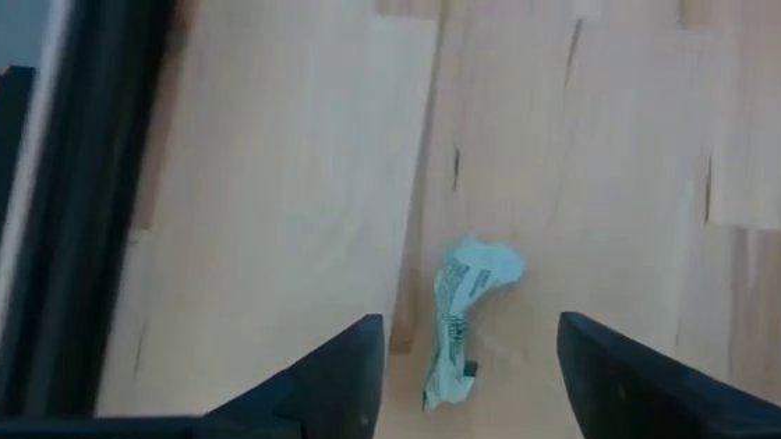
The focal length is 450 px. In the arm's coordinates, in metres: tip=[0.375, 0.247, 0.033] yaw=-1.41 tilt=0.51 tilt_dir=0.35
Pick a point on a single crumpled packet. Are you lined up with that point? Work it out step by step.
Single crumpled packet: at (460, 322)
Going straight down, the gripper lands at: (478, 332)
Offset right in the picture ~ -0.005 m
Offset up in the picture ~ 0.003 m
Picture right, in the arm's axes = (cos(yaw), sin(yaw)) = (cos(-1.41), sin(-1.41)) = (0.160, -0.987)
Picture up, in the arm's axes = (-sin(yaw), cos(yaw)) = (0.987, 0.160)
Move = offset right * picture right + offset up * picture up = -0.005 * (0.160, -0.987) + 0.003 * (0.987, 0.160) = (0.002, 0.005) m
Goal = tip + move = (0.375, 0.247) + (0.002, 0.005) = (0.377, 0.252) m
Length of the move = sqrt(0.002**2 + 0.005**2) = 0.005 m
Lined up (within 0.02 m)? 0.005 < 0.02, so yes
